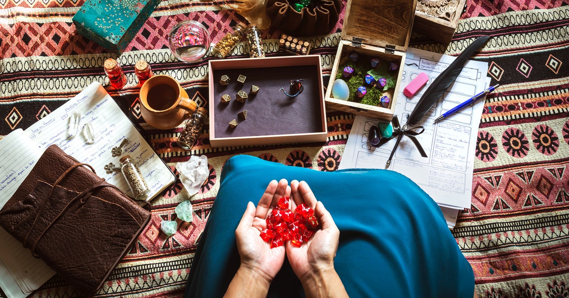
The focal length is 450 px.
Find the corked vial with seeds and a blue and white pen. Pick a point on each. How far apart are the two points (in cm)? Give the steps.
Corked vial with seeds: pixel (134, 178), depth: about 76.7 cm
Blue and white pen: pixel (467, 102), depth: about 82.0 cm
Gap in the image plane: about 60.7 cm
Depth gap = 82.0 - 76.7 = 5.3 cm
Distance = sqrt(gap in the image plane^2 + depth gap^2) = sqrt(60.7^2 + 5.3^2) = 60.9 cm
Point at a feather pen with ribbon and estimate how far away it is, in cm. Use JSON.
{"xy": [430, 100], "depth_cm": 80.2}
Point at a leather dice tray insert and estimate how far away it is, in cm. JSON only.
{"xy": [266, 102], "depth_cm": 80.9}
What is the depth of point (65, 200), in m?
0.721
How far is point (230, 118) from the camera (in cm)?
79.7
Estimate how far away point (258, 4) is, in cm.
84.3
